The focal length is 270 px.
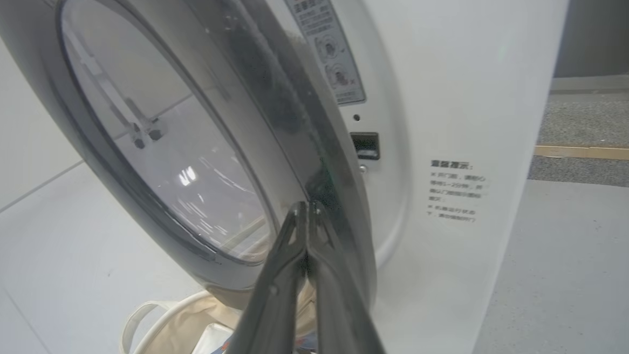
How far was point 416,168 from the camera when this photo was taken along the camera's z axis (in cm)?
18.4

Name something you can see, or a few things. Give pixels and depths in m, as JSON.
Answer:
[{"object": "washing machine", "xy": [448, 85], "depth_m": 0.143}, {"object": "wood-coloured strip", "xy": [594, 152], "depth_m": 0.674}]

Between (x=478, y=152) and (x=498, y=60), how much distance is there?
0.175 feet

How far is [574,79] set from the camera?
828 mm

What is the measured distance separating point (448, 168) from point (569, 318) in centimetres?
57.7

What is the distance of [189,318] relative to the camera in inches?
18.79

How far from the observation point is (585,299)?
0.511 m

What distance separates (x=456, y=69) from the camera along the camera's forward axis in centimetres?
13.6

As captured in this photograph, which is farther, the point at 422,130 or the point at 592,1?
the point at 592,1

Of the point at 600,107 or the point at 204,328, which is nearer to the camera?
the point at 204,328

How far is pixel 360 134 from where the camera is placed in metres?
0.208

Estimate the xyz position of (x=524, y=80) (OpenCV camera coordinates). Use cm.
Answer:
(10.2, -4.7, 12.8)

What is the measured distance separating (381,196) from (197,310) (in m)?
0.441

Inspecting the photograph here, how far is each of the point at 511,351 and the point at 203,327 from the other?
1.856 ft

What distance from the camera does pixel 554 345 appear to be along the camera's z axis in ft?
1.537

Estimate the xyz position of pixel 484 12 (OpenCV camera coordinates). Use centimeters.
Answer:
(7.6, -7.4, 11.7)

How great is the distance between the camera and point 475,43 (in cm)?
12.5

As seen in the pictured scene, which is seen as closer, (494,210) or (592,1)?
(494,210)
